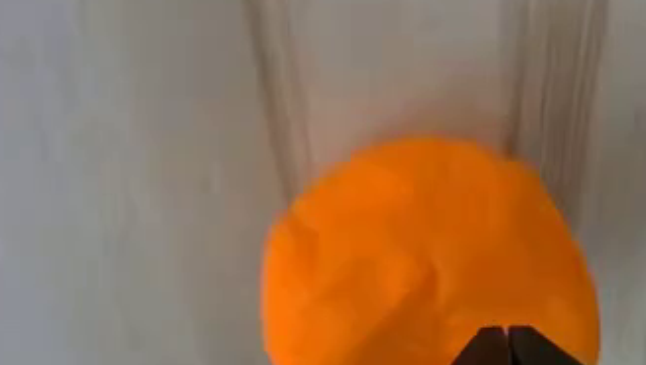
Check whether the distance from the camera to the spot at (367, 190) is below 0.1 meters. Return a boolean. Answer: False
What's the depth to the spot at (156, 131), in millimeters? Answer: Maybe 164 millimeters.
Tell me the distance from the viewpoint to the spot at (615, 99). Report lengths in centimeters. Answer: It's roughly 15.2 centimeters from the lens.
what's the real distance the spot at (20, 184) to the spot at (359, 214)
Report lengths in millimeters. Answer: Close to 92 millimeters.
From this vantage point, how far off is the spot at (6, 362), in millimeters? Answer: Depth: 192 millimeters.
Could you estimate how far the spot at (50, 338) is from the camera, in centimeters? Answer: 18.8 centimeters, roughly.
